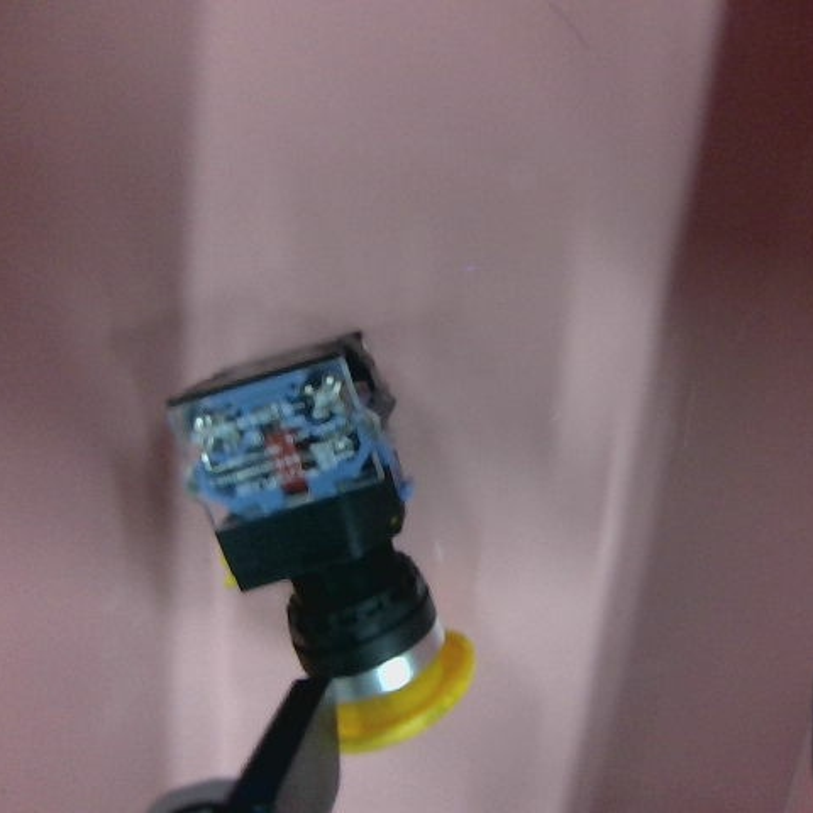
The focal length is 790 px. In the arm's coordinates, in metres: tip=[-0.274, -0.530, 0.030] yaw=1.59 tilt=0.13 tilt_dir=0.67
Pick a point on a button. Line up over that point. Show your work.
Button: pixel (304, 492)
Spot straight below the gripper: (552, 626)
Gap right in the picture ~ -0.049 m
Gap up in the picture ~ 0.047 m
Picture right, in the arm's axes = (cos(yaw), sin(yaw)) = (cos(1.59), sin(1.59)) = (-0.019, 1.000)
Picture up, in the arm's axes = (-sin(yaw), cos(yaw)) = (-1.000, -0.019)
Move = gap right * picture right + gap up * picture up = -0.049 * (-0.019, 1.000) + 0.047 * (-1.000, -0.019) = (-0.046, -0.050) m
New position = tip + move = (-0.274, -0.530) + (-0.046, -0.050) = (-0.320, -0.580) m
Distance to move = sqrt((-0.046)**2 + (-0.050)**2) = 0.068 m
Already lined up (within 0.02 m)? 0.068 >= 0.02, so no
